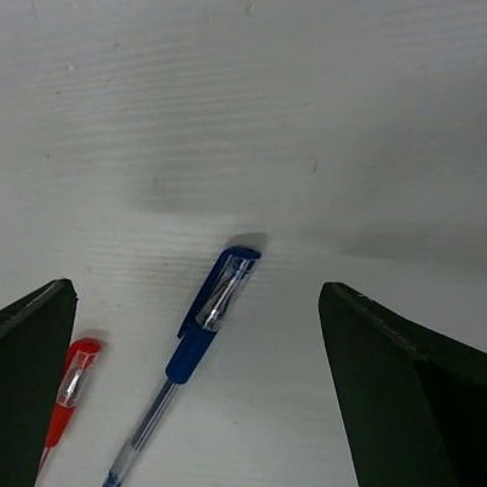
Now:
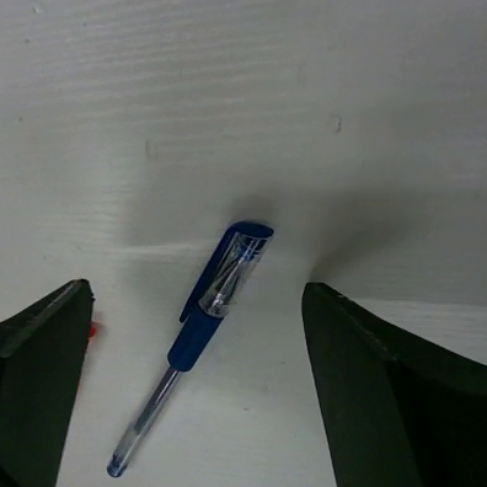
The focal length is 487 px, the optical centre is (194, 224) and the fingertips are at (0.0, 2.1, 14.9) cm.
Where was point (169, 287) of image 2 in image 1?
[169, 306]
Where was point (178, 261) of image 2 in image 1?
[178, 282]
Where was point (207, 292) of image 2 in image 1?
[202, 308]
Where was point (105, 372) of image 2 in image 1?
[105, 389]
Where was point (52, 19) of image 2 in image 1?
[81, 75]
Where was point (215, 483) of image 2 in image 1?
out of view
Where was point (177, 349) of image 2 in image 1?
[174, 363]
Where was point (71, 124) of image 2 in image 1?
[90, 161]
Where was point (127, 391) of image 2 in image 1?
[125, 407]
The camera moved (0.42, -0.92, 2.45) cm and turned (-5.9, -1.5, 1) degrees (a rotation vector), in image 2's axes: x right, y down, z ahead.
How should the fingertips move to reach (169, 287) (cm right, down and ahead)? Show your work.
In image 1: (169, 306)
Lens distortion: small
Corrected for the turn = (169, 306) rotated by (5.9, 1.5, -1) degrees = (183, 255)
Disparity in y = 255 - 287 = -32 px
Pixels from centre = 255 - 224 = 31 px
Depth = (focal length * move down - pixels from centre * move ahead) / disparity = (487 * (-0.92) - 31 * 2.45) / (-32) = (-448.04 - 75.95) / (-32) = -523.99 / (-32) = 16.4 cm
Right of the camera = (x - centre x) * depth / focal length = (169 - 194) * 16.4 / 487 = -0.8 cm
Down from the camera = (y - centre y) * depth / focal length = (287 - 224) * 16.4 / 487 = 2.1 cm
From the fingertips = (right, down, depth) - fingertips = (-0.8, 2.1, 16.4) - (0.0, 2.1, 14.9) = (-0.8, 0.0, 1.5) cm
Between the fingers? maybe
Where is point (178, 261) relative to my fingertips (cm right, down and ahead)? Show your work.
In image 1: (178, 282)
Lens distortion: small
Corrected for the turn = (178, 282) rotated by (5.9, 1.5, -1) degrees = (191, 232)
Disparity in y = 232 - 261 = -29 px
Pixels from centre = 232 - 224 = 8 px
Depth = (focal length * move down - pixels from centre * move ahead) / disparity = (487 * (-0.92) - 8 * 2.45) / (-29) = (-448.04 - 19.6) / (-29) = -467.64 / (-29) = 16.1 cm
Right of the camera = (x - centre x) * depth / focal length = (178 - 194) * 16.1 / 487 = -0.5 cm
Down from the camera = (y - centre y) * depth / focal length = (261 - 224) * 16.1 / 487 = 1.2 cm
From the fingertips = (right, down, depth) - fingertips = (-0.5, 1.2, 16.1) - (0.0, 2.1, 14.9) = (-0.5, -0.9, 1.2) cm
Between the fingers? maybe
